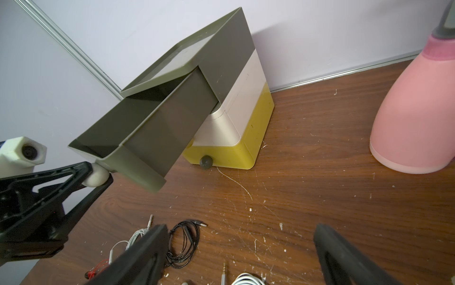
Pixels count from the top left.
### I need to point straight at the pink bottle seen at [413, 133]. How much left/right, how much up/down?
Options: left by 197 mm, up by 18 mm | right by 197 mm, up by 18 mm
right by 197 mm, up by 18 mm

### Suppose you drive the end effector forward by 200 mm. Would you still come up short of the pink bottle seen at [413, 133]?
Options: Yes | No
No

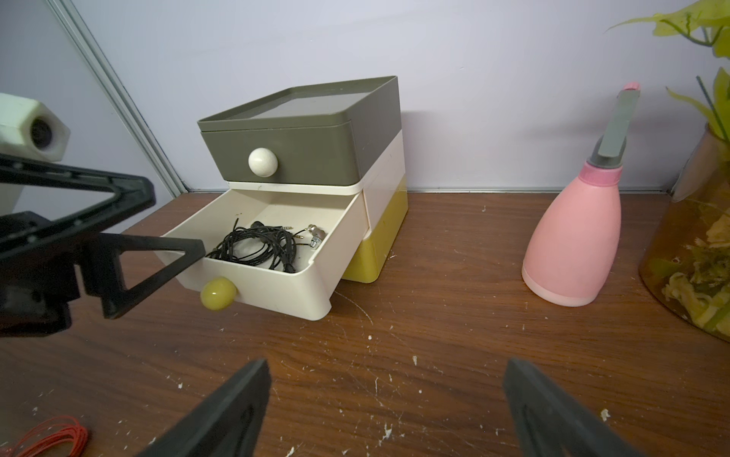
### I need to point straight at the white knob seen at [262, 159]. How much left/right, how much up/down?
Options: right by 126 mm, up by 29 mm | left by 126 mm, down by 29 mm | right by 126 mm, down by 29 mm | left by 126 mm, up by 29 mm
left by 126 mm, up by 29 mm

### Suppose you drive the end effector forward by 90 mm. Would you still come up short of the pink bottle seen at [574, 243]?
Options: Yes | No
Yes

